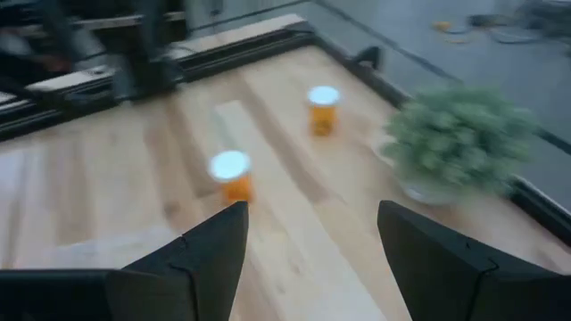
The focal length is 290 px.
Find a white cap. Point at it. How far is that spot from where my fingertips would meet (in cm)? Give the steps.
Where the fingertips would meet: pixel (315, 212), depth ≈ 10.9 cm
White cap: pixel (228, 166), depth ≈ 34.3 cm
Ahead = object depth - fingertip depth = 34.3 - 10.9 = 23.4 cm
Right of the fingertips ≈ -8.0 cm
Down from the fingertips ≈ -1.5 cm
Distance = √(ahead² + right² + down²) = √(23.4² + (-8.0)² + (-1.5)²) = 24.8 cm
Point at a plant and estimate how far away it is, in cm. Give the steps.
Location: (460, 132)
Opposite edges: (449, 185), (468, 88)
Span in pixels = √((468 - 449)² + (185 - 88)²) = 99 px
True span ≈ 10.0 cm
Distance from the camera = focal length · true span / span in pixels = 290 · 10.0 / 99 = 29.3 cm
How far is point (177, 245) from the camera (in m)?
0.07
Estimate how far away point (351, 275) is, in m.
0.32
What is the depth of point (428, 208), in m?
0.36
